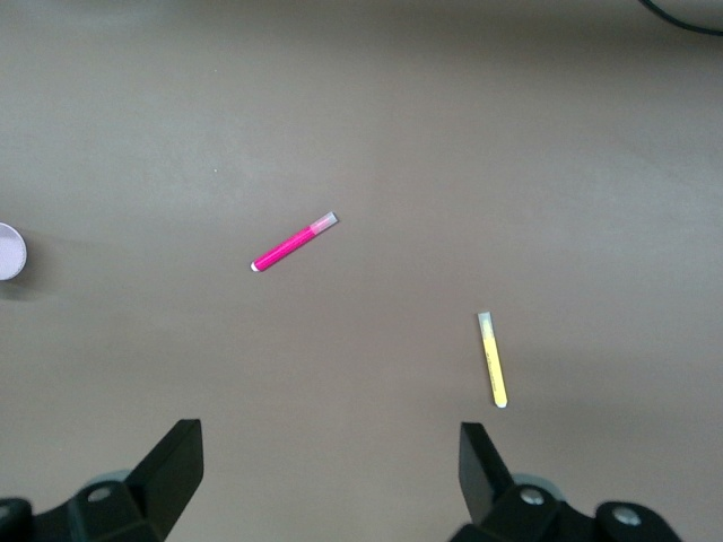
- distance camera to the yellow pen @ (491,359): 60 cm
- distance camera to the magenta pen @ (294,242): 60 cm
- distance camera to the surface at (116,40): 60 cm
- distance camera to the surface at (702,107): 57 cm
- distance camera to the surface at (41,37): 60 cm
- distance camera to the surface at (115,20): 60 cm
